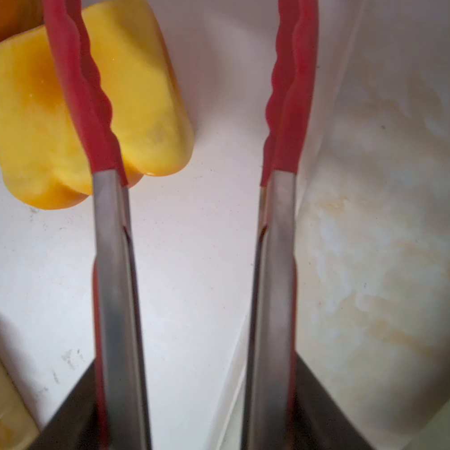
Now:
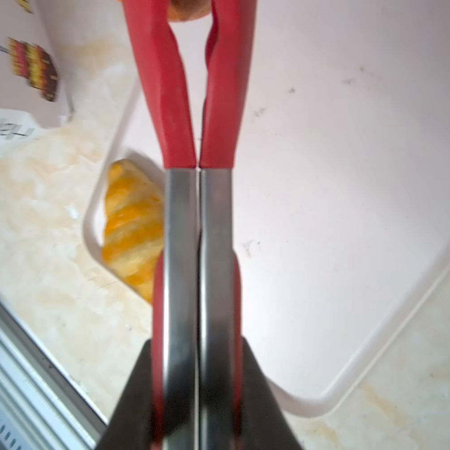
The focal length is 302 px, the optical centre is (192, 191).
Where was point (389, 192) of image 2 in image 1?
[189, 264]
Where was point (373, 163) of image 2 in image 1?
[165, 239]
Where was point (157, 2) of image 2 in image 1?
moved
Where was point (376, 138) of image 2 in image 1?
[160, 212]
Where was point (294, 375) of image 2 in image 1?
out of view
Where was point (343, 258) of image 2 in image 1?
[166, 343]
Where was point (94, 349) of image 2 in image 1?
out of view
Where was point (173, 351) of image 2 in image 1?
moved
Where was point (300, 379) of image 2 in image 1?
out of view
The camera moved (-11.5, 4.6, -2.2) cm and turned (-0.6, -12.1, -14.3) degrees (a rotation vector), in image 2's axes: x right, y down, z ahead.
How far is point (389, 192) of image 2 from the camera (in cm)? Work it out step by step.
Match in image 1: (189, 264)
Lens distortion: small
With the camera's turn undone = (189, 264) rotated by (0.6, 12.1, 14.3) degrees = (235, 267)
Disparity in x = 235 - 389 = -154 px
Pixels from centre = 235 - 192 = 43 px
Depth = (focal length · move right - pixels from centre · move ahead) / disparity = (302 · (-11.5) - 43 · (-2.2)) / (-154) = (-3473 - (-94.6)) / (-154) = -3378.4 / (-154) = 21.9 cm
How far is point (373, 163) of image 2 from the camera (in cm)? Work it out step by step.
Match in image 1: (165, 239)
Lens distortion: small
With the camera's turn undone = (165, 239) rotated by (0.6, 12.1, 14.3) degrees = (218, 236)
Disparity in x = 218 - 373 = -155 px
Pixels from centre = 218 - 192 = 26 px
Depth = (focal length · move right - pixels from centre · move ahead) / disparity = (302 · (-11.5) - 26 · (-2.2)) / (-155) = (-3473 - (-57.2)) / (-155) = -3415.8 / (-155) = 22.0 cm
